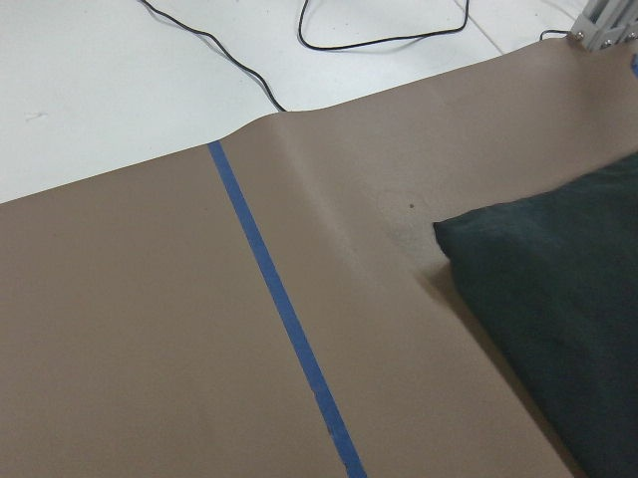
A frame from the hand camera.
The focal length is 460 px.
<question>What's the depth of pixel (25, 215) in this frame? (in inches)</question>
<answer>Roughly 13.1 in.</answer>
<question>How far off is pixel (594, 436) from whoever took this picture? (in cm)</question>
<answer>It's 27.8 cm away.</answer>
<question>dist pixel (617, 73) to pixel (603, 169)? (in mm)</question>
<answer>Close to 127 mm.</answer>
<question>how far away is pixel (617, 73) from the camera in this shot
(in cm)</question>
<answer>Looks like 43.8 cm.</answer>
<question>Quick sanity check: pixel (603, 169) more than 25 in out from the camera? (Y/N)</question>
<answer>N</answer>
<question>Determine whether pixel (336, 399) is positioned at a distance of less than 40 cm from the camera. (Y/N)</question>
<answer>Y</answer>
